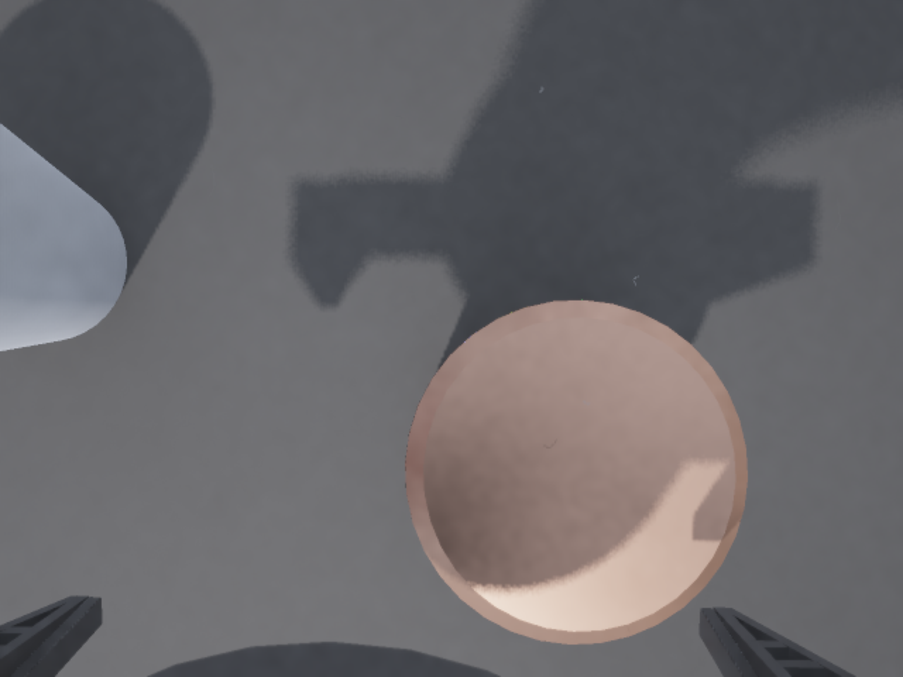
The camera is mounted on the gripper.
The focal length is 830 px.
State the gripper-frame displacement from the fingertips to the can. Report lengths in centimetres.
3.5 cm right / 1.9 cm up / 2.7 cm forward
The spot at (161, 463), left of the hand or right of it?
left
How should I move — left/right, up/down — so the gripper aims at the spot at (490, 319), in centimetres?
2.1 cm right / 3.8 cm up
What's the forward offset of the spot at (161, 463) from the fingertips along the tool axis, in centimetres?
13.2 cm
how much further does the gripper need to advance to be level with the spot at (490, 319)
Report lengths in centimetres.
14.2 cm
